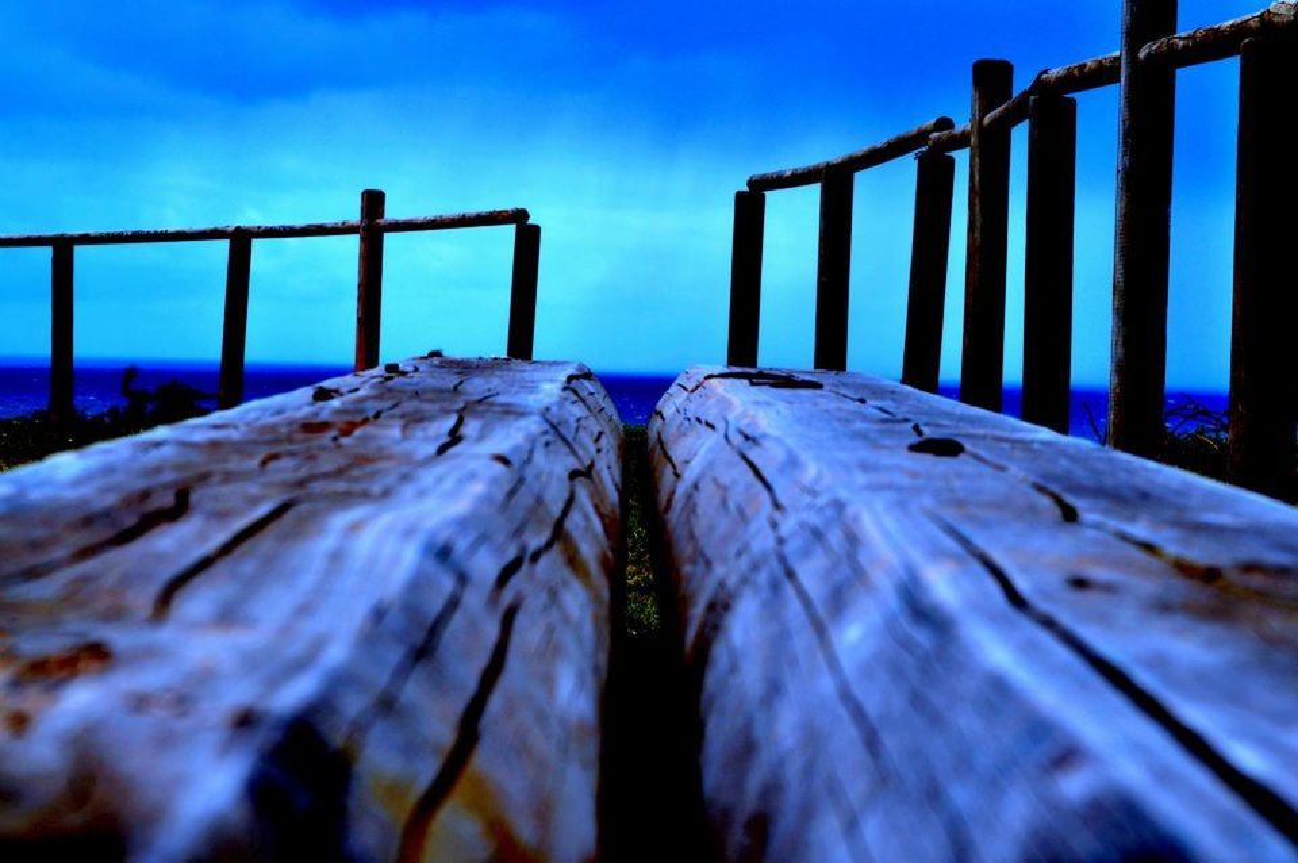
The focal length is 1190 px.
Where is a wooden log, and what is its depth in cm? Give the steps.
Pixel: (987, 241)
Edge pixels: (982, 406), (993, 60)
Apparent size = sqrt((993 - 982)^2 + (406 - 60)^2) = 346 px
Physical size ≈ 105.0 cm
Depth = focal length * physical size / apparent size = 1190 * 105.0 / 346 = 361.1 cm
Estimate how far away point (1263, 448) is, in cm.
281.0
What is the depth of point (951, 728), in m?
1.31
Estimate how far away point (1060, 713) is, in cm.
126.0
